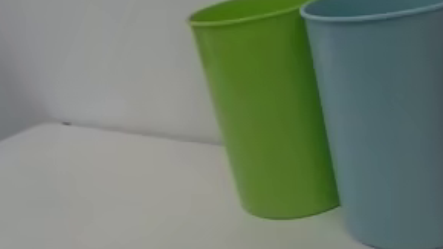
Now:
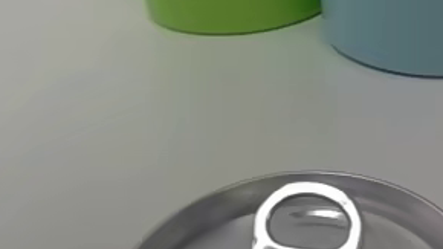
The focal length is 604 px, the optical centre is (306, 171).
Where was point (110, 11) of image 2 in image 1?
[216, 198]
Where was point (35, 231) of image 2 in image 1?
out of view
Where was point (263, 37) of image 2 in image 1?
[306, 219]
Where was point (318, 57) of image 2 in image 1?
[335, 235]
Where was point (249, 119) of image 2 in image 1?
out of view
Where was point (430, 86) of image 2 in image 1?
out of view
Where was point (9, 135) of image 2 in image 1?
out of view
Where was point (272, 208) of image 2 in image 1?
out of view
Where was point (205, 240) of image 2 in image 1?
out of view
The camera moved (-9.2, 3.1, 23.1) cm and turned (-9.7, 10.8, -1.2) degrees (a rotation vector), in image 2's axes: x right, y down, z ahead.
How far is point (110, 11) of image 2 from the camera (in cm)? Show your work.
Match in image 1: (216, 198)
Lens distortion: small
With the camera's turn undone = (216, 198) rotated by (9.7, -10.8, 1.2) degrees = (94, 91)
Shift in y = 91 - 11 = 80 px
Pixels from centre = 91 - 171 = -80 px
Depth = (focal length × move down - pixels from centre × move ahead) / shift = (604 × 3.1 - (-80) × 23.1) / 80 = (1872.4 - (-1848)) / 80 = 3720.4 / 80 = 46.5 cm
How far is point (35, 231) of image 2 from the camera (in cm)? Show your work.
Match in image 1: out of view, so can't triangulate
Estimated depth ≈ 25.4 cm
